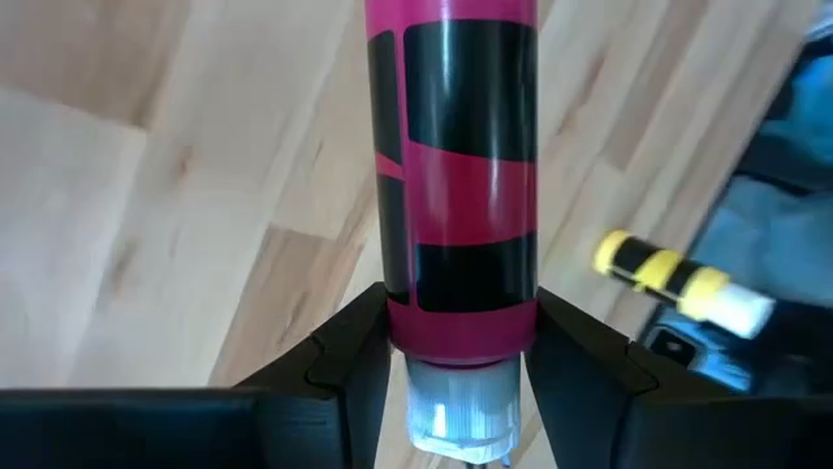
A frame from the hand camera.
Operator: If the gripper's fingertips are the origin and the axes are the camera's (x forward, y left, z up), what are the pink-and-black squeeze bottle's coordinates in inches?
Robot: (-1.4, 0.2, 2.1)
